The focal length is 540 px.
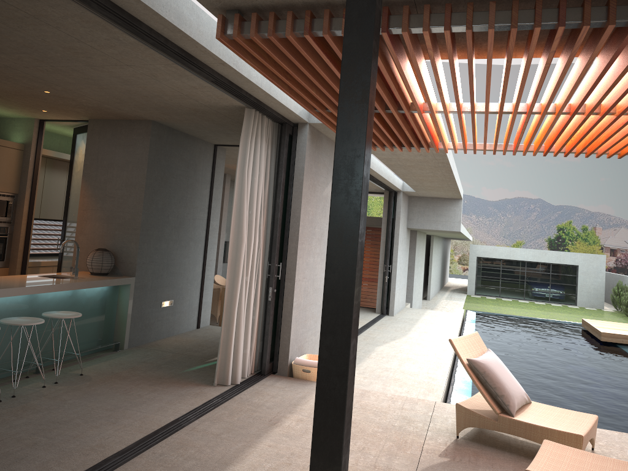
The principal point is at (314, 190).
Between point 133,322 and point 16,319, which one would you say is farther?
point 133,322

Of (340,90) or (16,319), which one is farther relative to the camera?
(16,319)

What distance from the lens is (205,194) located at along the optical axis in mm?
8578

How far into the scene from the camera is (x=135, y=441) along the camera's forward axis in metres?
4.01

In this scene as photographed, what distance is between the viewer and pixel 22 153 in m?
7.66

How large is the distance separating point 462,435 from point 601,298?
2708 cm

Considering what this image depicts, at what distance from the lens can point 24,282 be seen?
5.59 metres

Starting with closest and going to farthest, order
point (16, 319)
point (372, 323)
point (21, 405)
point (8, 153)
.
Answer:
point (21, 405) → point (16, 319) → point (8, 153) → point (372, 323)

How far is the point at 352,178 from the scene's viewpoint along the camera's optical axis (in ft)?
6.91

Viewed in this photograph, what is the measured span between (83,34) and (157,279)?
4.24 metres

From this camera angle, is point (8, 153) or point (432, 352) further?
point (432, 352)

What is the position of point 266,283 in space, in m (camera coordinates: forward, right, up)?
(6.42, -0.56, -1.11)

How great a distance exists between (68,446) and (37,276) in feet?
9.28

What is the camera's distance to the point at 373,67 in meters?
2.17

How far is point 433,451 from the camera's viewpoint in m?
4.35

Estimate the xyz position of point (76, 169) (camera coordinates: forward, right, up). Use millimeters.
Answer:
(7962, -3482, 300)

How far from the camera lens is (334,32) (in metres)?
3.10

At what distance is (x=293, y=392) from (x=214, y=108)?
10.5 feet

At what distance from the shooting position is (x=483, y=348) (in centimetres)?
524

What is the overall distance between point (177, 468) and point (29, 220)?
526 centimetres

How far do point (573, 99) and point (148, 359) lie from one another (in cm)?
532

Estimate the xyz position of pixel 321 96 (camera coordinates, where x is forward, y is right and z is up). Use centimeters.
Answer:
(452, 6, 78)

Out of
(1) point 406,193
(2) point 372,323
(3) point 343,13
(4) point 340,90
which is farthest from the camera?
(1) point 406,193
